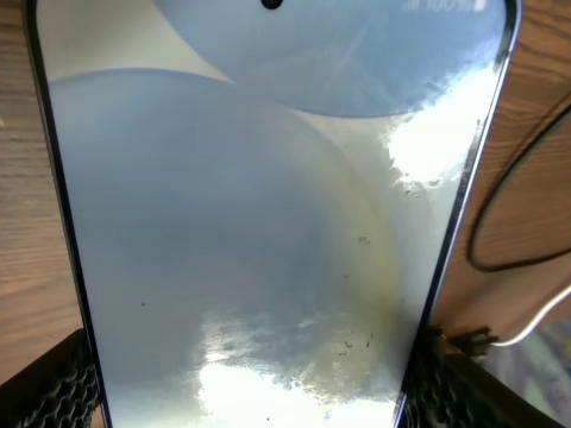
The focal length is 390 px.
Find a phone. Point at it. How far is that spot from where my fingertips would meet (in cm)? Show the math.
Where the fingertips would meet: at (234, 351), depth ~ 9.5 cm
Phone: at (267, 125), depth ~ 6.7 cm
Ahead = object depth - fingertip depth = 6.7 - 9.5 = -2.8 cm
Right of the fingertips ~ 0.6 cm
Down from the fingertips ~ -4.9 cm
Distance = sqrt(ahead**2 + right**2 + down**2) = sqrt((-2.8)**2 + 0.6**2 + (-4.9)**2) = 5.7 cm
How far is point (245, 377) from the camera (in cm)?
9.0
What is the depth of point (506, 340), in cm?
56.5
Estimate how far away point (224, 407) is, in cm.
9.4
